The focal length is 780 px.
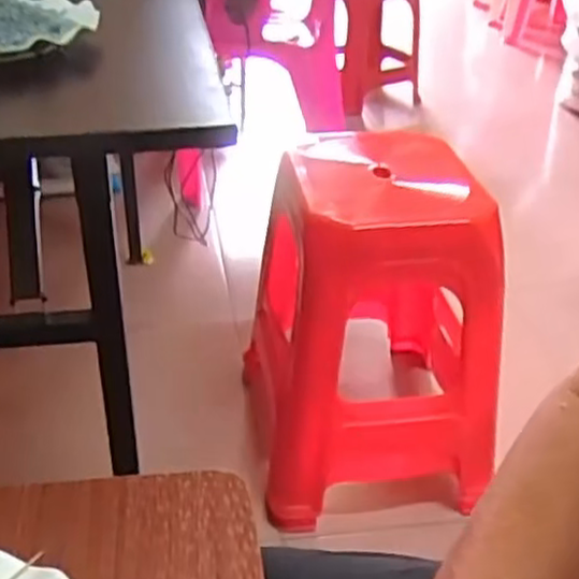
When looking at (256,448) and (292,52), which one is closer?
(256,448)

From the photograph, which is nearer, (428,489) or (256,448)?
(428,489)

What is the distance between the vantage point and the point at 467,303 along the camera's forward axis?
109.3 cm

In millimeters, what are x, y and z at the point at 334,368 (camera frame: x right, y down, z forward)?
(62, 110, 1087)

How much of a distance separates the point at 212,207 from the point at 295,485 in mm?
1243

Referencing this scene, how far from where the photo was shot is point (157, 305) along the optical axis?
1.989m

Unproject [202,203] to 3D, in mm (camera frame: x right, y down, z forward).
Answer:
(-249, -246, 2231)

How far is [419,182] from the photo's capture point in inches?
42.01

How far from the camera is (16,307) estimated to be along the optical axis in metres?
0.787

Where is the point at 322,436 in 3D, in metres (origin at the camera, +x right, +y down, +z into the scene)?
(0.047, 0.211, 1.129)

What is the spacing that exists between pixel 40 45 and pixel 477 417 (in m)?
0.793

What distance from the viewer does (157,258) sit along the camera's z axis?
1.895 metres

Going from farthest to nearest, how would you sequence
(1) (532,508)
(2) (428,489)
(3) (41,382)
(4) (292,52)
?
(4) (292,52) > (3) (41,382) > (2) (428,489) > (1) (532,508)

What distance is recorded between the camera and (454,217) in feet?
3.347

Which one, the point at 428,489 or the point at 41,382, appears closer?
the point at 428,489

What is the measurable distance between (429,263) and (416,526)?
0.428 metres

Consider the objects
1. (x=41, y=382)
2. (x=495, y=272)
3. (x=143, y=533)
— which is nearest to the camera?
(x=143, y=533)

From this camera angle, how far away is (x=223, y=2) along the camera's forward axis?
1813mm

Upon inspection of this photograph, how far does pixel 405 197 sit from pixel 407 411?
30.7 cm

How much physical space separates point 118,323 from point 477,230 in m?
0.499

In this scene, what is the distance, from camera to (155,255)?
1.882 metres

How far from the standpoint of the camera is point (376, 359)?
1538 mm

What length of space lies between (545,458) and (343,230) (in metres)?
0.667
